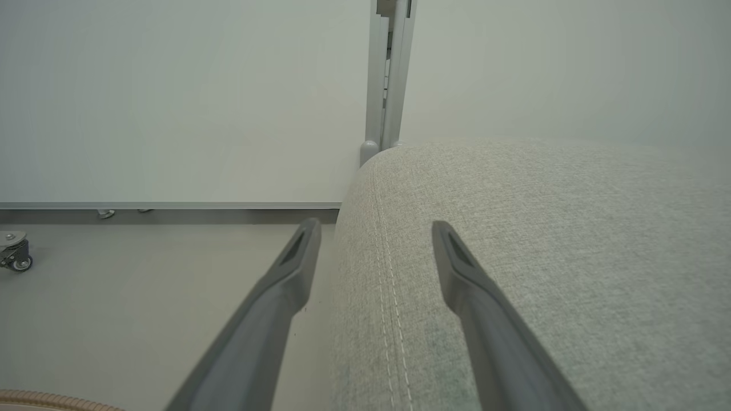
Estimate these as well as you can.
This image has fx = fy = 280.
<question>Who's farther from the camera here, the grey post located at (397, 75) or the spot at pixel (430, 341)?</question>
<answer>The farther one is the grey post located at (397, 75).</answer>
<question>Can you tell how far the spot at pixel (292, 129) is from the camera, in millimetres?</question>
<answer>Around 585 millimetres.</answer>
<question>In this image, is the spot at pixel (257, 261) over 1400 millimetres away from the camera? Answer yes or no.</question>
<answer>No.</answer>
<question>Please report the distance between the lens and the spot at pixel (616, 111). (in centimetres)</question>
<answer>Its depth is about 60.7 centimetres.</answer>
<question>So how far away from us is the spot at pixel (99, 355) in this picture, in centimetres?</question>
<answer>The camera is 43.2 centimetres from the spot at pixel (99, 355).</answer>
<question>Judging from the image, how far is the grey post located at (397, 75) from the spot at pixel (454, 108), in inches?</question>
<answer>Roughly 5.6 inches.</answer>
